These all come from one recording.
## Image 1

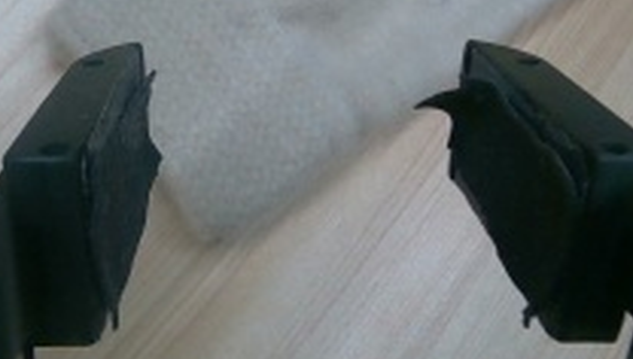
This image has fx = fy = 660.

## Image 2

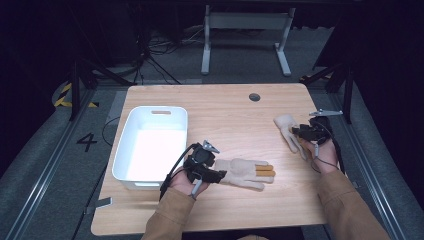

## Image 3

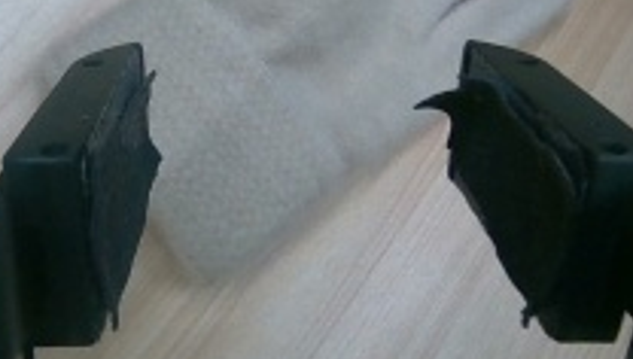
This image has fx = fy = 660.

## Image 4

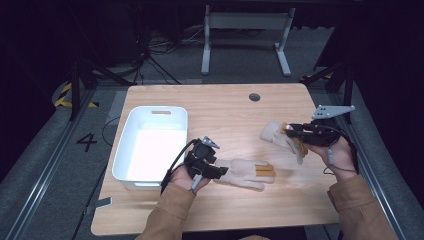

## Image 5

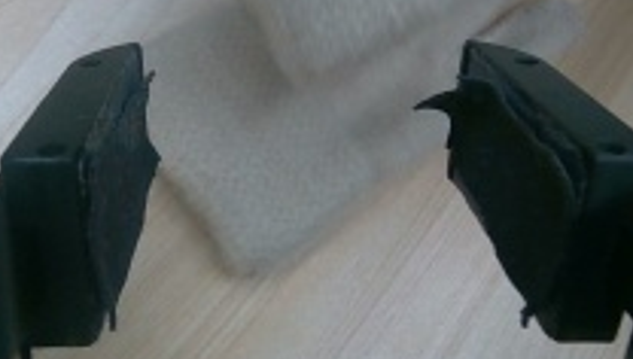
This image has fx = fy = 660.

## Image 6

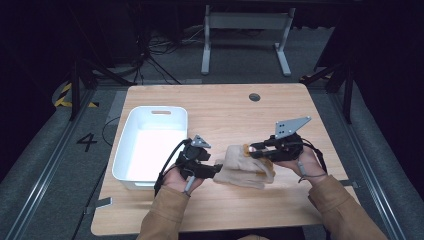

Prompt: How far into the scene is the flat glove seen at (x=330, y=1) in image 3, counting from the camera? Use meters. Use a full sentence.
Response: Relative to the camera, the flat glove seen at (x=330, y=1) in image 3 sits at a depth of 0.193 meters.

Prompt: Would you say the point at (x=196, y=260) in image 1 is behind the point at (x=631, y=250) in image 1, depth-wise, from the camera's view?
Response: yes

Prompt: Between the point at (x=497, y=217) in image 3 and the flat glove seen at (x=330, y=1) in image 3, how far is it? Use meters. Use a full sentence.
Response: The actual distance between the flat glove seen at (x=330, y=1) in image 3 and the point at (x=497, y=217) in image 3 is close to 0.112 meters.

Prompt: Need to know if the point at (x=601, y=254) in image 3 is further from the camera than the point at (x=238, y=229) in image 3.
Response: no

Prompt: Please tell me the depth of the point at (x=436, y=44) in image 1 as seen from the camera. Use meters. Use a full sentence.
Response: Measured from the camera, the point at (x=436, y=44) in image 1 is 0.204 meters away.

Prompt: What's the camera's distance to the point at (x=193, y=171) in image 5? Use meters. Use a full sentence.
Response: The z-distance from the camera to the point at (x=193, y=171) in image 5 is 0.198 meters.

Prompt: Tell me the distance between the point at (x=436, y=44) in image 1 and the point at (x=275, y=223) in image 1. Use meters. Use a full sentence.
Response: The actual distance between the point at (x=436, y=44) in image 1 and the point at (x=275, y=223) in image 1 is close to 0.076 meters.

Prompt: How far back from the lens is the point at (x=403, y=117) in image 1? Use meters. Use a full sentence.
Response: The point at (x=403, y=117) in image 1 appears at a camera distance of 0.196 meters.

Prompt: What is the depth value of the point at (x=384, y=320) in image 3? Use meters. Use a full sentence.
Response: The camera is separated from the point at (x=384, y=320) in image 3 by 0.190 meters.

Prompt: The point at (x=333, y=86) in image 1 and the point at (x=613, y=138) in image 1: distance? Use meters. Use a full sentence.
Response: A straight line from the point at (x=333, y=86) in image 1 to the point at (x=613, y=138) in image 1 would be 0.114 meters long.

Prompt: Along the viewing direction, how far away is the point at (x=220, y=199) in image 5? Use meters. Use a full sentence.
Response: Measured from the camera, the point at (x=220, y=199) in image 5 is 0.195 meters away.

